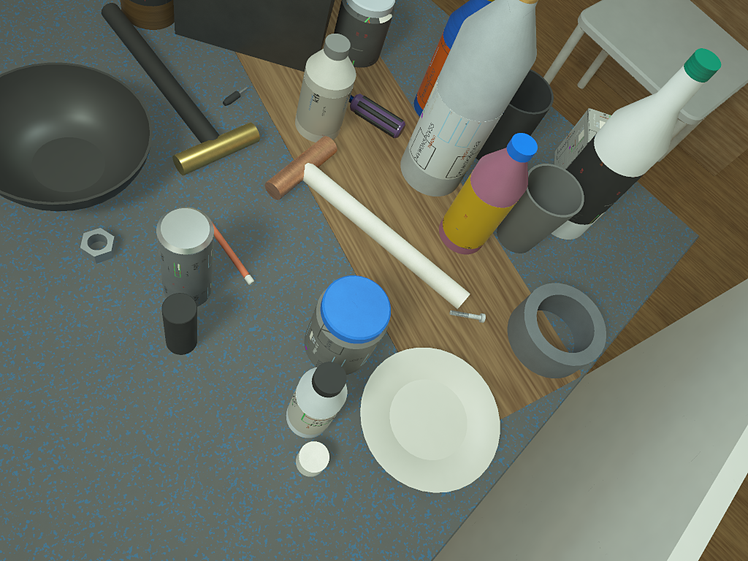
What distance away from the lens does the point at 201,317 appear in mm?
709

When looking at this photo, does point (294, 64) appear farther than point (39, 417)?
Yes

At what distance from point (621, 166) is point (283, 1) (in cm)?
46.9

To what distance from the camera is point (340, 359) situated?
2.176 feet

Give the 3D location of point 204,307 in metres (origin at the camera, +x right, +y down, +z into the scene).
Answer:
(-0.192, 0.031, 0.714)

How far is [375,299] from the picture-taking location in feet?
2.12

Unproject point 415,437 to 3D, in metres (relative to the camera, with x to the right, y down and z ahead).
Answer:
(0.046, 0.173, 0.700)

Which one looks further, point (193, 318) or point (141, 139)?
point (141, 139)

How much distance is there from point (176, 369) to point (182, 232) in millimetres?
162

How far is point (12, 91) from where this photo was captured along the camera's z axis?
72.6cm

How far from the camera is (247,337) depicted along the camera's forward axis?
71.1 centimetres

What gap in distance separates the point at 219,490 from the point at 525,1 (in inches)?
22.41

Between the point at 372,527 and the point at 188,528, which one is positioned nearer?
the point at 188,528

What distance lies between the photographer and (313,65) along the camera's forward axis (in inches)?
30.09

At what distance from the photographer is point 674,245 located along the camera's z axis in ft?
3.06

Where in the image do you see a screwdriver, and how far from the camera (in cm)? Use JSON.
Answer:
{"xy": [377, 115], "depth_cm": 87.0}

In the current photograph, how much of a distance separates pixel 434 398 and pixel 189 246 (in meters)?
0.32

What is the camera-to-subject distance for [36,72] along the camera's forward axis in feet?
2.40
